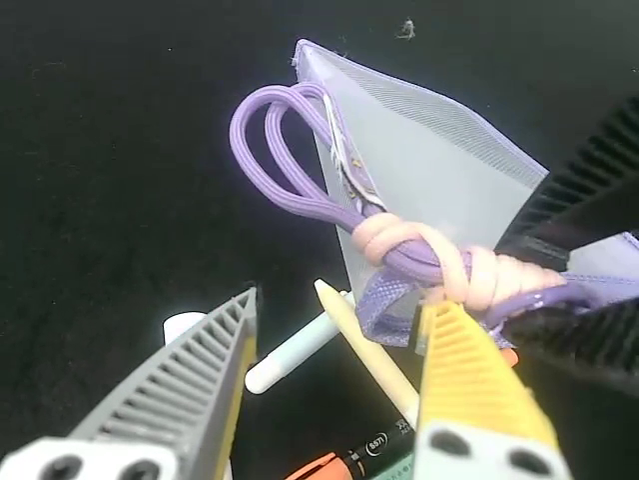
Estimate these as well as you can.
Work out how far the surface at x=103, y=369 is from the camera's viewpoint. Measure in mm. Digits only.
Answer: 203
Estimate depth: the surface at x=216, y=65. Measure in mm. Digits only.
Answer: 330
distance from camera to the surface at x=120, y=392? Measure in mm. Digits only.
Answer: 88
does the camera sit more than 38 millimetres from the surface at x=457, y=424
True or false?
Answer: True
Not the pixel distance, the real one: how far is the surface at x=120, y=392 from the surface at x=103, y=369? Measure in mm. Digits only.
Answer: 132
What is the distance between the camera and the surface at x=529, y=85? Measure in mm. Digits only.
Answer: 365
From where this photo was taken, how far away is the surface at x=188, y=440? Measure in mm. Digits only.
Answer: 79
